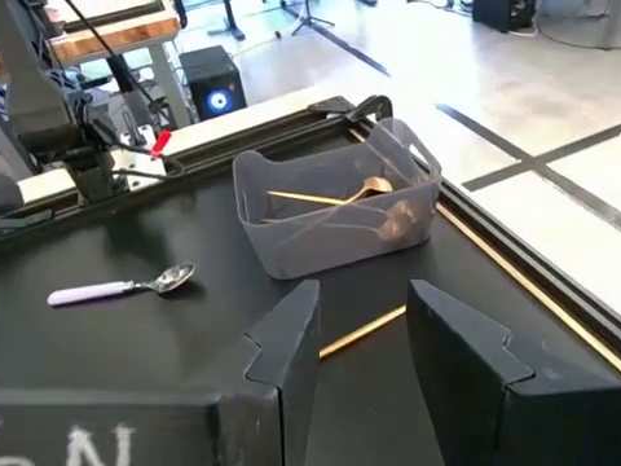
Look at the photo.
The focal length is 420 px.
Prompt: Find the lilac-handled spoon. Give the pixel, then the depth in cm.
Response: (x=122, y=288), 45.2 centimeters

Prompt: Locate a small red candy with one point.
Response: The camera can't see the small red candy from here.

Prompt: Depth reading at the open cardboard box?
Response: I don't see an open cardboard box.

